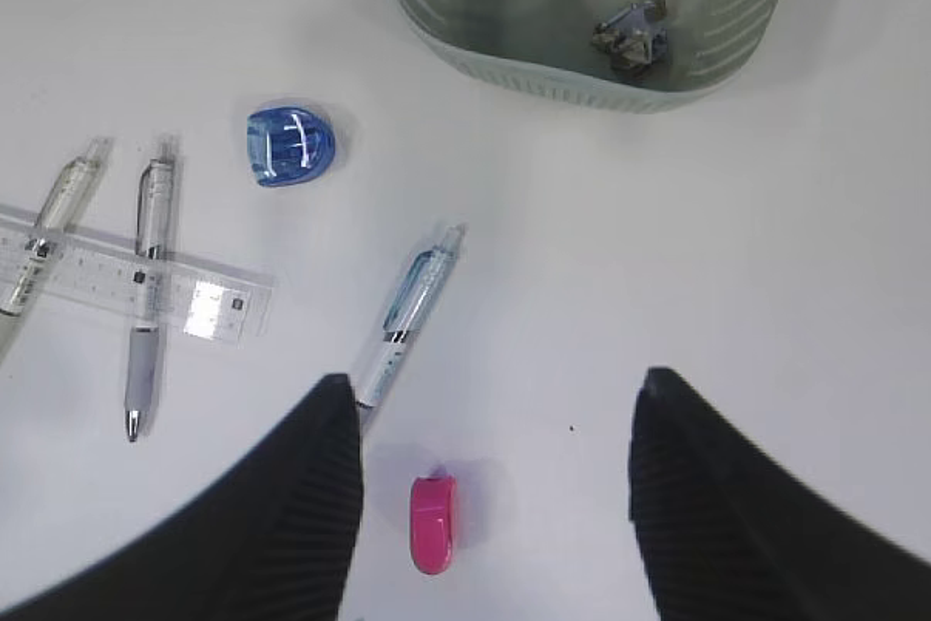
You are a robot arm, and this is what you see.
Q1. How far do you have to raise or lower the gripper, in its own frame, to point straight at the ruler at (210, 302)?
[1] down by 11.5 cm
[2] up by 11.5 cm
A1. [1]

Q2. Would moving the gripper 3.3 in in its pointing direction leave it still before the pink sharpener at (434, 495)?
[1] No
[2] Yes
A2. [2]

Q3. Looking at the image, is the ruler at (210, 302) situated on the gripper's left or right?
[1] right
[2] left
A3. [2]

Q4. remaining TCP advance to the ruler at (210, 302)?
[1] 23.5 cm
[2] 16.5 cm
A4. [1]

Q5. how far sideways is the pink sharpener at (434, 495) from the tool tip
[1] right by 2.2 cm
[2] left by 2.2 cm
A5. [2]

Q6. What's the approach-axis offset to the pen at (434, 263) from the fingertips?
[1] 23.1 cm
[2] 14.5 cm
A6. [1]

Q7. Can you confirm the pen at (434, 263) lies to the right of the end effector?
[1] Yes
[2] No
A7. [2]

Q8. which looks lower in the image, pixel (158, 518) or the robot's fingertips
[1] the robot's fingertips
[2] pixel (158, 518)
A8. [2]

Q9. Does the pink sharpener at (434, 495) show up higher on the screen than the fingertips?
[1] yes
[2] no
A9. [2]

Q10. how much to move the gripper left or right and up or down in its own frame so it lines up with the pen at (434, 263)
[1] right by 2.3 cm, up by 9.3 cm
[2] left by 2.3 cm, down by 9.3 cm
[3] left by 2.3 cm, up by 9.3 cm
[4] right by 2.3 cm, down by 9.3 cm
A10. [2]

